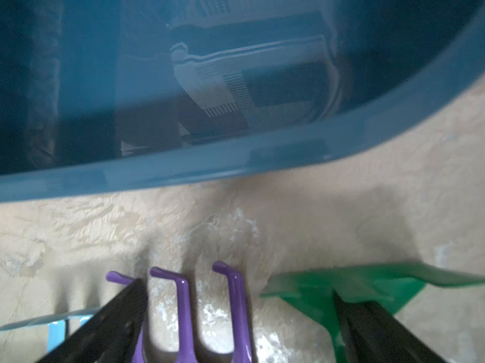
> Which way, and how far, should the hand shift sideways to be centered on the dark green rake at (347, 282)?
right 4.7 cm
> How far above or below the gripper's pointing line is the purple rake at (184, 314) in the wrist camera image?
down 2.8 cm
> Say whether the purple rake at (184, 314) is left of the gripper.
yes
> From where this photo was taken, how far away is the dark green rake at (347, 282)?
9.1 cm
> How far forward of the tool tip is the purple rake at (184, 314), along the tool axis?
0.9 cm
